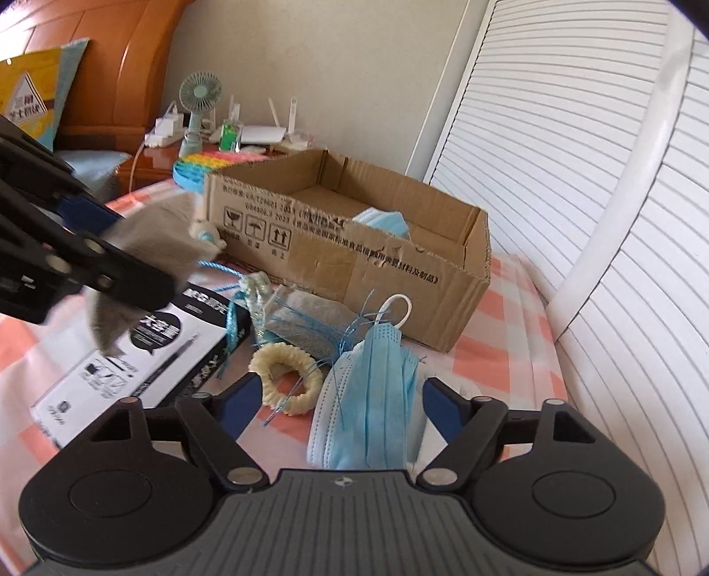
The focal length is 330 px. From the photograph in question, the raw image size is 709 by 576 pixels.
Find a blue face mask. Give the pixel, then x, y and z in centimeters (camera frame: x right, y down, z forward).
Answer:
(372, 399), at (1.5, 4.8, 16.1)

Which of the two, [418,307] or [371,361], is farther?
[418,307]

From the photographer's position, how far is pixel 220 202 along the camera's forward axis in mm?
266

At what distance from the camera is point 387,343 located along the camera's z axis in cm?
18.0

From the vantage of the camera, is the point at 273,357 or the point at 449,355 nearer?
the point at 273,357

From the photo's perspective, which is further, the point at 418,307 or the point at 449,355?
the point at 449,355

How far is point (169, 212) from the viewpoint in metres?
0.129

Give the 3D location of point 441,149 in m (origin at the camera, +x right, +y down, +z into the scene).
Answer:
(0.308, -0.480, 0.918)

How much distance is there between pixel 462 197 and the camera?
765mm

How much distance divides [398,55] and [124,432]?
3.579ft

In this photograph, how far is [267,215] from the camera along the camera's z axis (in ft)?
0.843

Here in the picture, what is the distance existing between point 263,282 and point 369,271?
0.080 m

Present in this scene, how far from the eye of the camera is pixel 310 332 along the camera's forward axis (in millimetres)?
218

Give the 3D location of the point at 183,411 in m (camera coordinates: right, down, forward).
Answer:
(-0.044, 0.030, 0.080)

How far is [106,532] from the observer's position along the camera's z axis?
32 mm

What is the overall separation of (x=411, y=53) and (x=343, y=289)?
0.936 m

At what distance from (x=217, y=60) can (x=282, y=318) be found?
38.75 inches

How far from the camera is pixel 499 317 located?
34.0 centimetres
